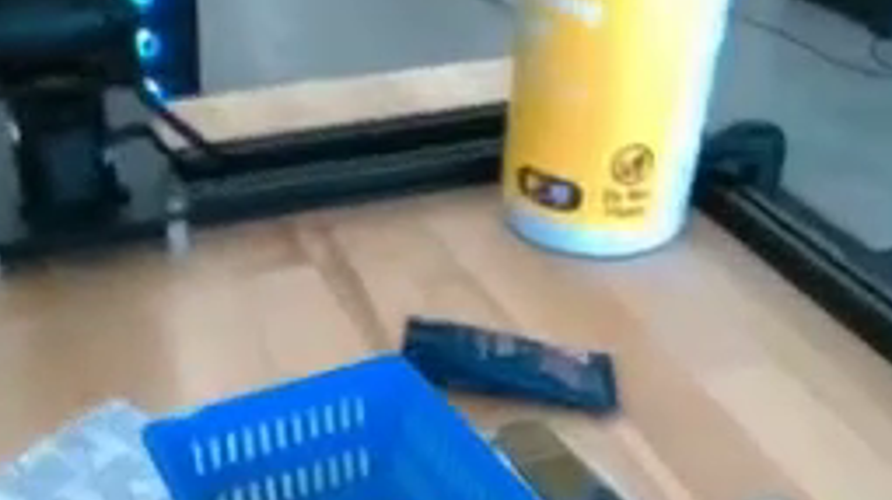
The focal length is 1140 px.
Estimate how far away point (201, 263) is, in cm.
63.5
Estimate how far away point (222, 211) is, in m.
0.668
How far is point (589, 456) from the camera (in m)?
0.501
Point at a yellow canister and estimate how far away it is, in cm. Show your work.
Pixel: (624, 22)
Endpoints: (522, 22), (724, 41)
Size in the image = √((724 - 522)² + (41 - 22)²) = 203 px
True size ≈ 10.3 cm
Distance from the camera = focal length × true size / size in the image = 1140 × 10.3 / 203 = 57.8 cm
